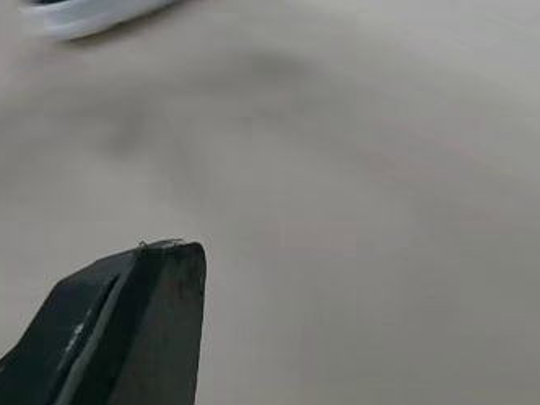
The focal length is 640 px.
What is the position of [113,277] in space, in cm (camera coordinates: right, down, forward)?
(-1.8, 0.9, 7.7)

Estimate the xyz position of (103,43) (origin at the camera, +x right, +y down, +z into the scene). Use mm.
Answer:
(-102, -99, 414)

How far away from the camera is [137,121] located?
33.6 cm

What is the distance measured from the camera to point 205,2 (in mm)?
418

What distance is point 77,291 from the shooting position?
7.6cm

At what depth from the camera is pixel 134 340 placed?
0.071m

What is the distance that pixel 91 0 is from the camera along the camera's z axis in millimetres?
416

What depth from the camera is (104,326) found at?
0.069 meters

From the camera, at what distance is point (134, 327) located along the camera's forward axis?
0.235 feet

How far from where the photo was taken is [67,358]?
6.5 centimetres

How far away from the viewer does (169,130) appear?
12.64 inches

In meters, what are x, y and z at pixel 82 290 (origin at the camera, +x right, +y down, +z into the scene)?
(-0.021, 0.010, 0.076)

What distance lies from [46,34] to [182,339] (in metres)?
0.401
